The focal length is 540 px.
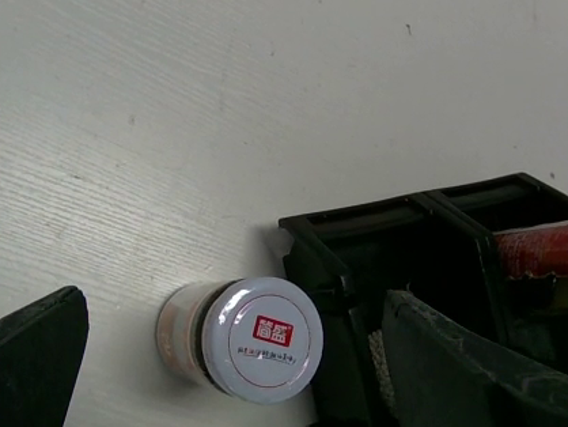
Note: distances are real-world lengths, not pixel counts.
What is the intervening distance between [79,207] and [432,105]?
1.001 feet

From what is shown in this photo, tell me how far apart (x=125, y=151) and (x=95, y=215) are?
0.04 meters

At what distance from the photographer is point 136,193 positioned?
328mm

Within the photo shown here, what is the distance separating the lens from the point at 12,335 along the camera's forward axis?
100mm

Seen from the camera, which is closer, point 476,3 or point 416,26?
point 416,26

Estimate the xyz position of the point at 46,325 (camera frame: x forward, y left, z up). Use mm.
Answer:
(116, 54, -25)

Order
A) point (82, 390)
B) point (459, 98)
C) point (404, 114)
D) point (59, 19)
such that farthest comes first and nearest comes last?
point (459, 98) → point (404, 114) → point (59, 19) → point (82, 390)

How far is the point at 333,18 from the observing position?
427mm

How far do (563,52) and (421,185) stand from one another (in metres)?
0.26

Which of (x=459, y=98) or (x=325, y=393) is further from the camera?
(x=459, y=98)

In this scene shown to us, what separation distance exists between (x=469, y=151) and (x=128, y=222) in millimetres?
307

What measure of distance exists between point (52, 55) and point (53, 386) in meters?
0.25

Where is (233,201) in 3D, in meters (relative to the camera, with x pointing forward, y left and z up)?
(0.359, 0.035, 0.008)

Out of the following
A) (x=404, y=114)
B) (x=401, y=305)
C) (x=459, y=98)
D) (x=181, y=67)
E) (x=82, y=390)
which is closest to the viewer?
(x=401, y=305)

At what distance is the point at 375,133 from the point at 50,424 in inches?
13.92

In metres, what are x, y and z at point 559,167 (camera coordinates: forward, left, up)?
(0.538, -0.268, 0.044)

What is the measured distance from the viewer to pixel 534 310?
1.215 feet

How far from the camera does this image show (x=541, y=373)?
0.09 meters

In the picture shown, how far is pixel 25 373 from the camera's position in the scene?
10.5 centimetres

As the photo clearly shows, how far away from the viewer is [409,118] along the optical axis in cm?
45.0

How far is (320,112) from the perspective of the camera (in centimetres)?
40.6

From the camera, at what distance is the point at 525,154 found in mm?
516
